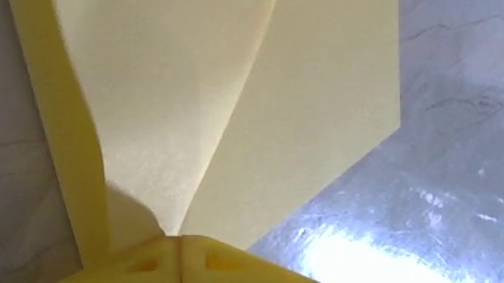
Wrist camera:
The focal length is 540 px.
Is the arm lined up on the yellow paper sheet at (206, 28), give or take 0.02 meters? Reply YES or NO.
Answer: NO
